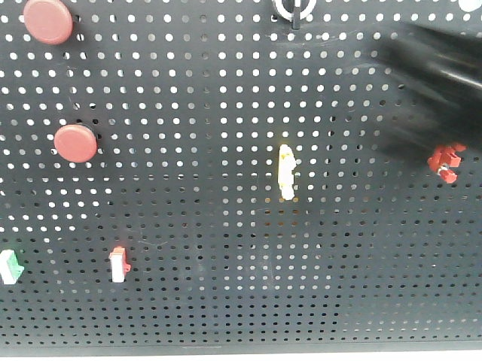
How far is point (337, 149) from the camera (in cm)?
39.0
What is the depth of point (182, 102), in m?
0.364
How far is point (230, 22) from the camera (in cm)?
33.4
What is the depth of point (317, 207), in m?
0.420
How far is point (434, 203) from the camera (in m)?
0.424
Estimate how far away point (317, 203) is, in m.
0.418
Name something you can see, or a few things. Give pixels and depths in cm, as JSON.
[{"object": "black perforated pegboard panel", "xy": [177, 176], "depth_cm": 39.9}]
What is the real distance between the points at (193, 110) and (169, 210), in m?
0.119
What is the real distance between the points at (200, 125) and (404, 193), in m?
0.239
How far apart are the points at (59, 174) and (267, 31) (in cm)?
25.9
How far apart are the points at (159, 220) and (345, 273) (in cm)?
23.7
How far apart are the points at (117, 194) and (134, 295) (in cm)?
14.9
